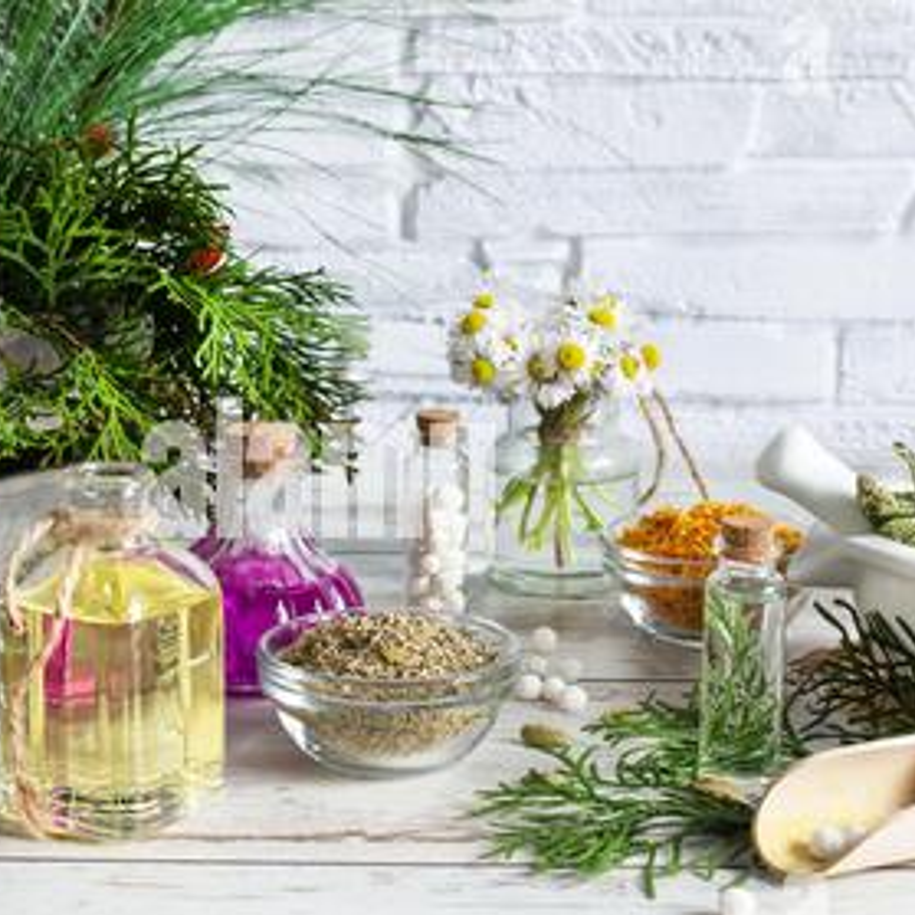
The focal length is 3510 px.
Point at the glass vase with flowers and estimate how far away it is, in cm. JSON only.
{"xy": [562, 431], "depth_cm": 109.2}
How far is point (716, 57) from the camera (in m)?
1.367
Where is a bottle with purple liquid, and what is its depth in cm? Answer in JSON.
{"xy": [267, 552], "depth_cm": 98.9}
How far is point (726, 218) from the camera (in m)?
1.397
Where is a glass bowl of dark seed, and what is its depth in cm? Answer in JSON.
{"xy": [388, 687], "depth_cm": 89.9}
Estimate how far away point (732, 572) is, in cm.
91.6
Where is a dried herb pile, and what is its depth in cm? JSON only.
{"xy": [388, 647], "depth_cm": 91.6}
